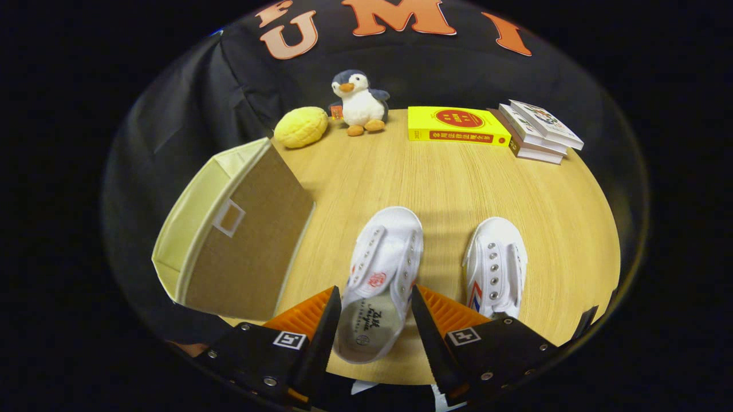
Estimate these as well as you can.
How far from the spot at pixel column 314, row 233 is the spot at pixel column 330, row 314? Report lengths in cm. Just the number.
23.2
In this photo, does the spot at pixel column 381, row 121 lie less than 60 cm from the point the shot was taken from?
yes
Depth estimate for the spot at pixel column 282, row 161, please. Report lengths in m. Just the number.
0.255
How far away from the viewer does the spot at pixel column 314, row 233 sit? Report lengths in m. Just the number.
0.318
